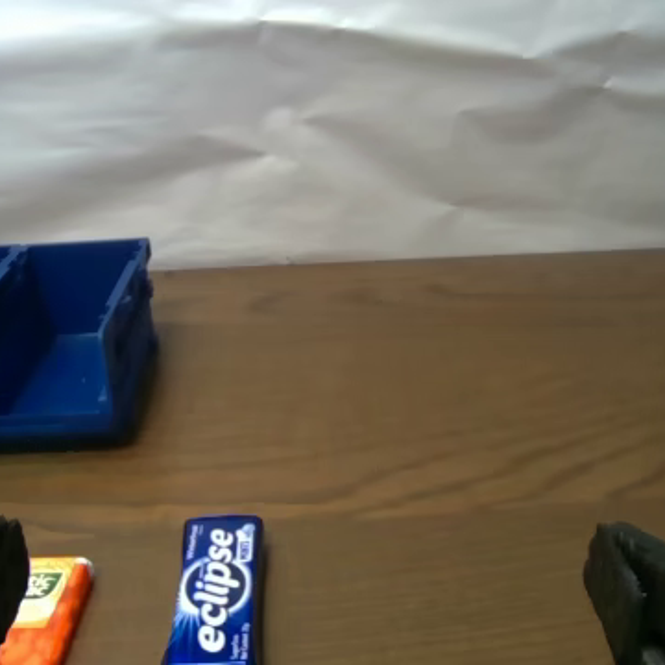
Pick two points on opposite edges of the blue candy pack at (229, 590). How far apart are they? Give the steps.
Real span ≈ 3.4 cm
Endpoints: (180, 590), (257, 590)
Span in the image = 257 − 180 = 77 px
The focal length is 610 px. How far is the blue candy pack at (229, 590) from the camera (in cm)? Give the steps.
Distance from the camera = focal length × real span / span in the image = 610 × 3.4 / 77 = 26.9 cm
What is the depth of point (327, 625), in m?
0.27
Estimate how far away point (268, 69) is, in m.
0.53
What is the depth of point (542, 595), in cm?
28.4
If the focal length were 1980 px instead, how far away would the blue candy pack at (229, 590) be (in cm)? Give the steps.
Distance from the camera = focal length × real span / span in the image = 1980 × 3.4 / 77 = 87.4 cm
